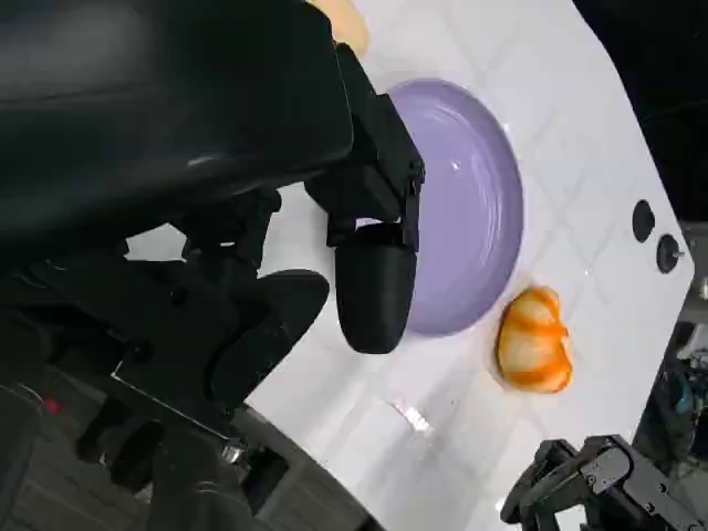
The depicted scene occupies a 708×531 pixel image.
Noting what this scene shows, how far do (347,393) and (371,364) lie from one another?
2.8 cm

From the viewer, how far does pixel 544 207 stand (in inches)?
17.83

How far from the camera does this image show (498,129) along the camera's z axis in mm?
374

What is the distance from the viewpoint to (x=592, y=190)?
19.92 inches

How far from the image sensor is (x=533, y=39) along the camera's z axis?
0.436 metres

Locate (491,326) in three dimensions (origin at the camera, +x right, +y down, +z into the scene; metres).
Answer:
(0.124, 0.056, 0.411)

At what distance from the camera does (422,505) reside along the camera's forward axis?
1.202ft

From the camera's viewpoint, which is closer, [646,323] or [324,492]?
[646,323]

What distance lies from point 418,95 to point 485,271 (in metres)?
0.161

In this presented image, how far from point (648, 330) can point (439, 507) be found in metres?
0.414

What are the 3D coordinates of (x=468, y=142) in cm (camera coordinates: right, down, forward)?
(9.4, -10.9, 37.7)

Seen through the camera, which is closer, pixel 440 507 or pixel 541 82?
pixel 440 507

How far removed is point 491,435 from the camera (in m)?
0.414

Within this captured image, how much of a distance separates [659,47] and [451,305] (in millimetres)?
676

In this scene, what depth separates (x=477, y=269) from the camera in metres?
0.388

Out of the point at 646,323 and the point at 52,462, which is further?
the point at 52,462

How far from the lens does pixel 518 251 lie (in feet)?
1.277

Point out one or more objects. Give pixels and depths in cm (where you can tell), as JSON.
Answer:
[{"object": "plate", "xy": [471, 209], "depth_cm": 38.5}, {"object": "towel", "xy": [344, 19]}]
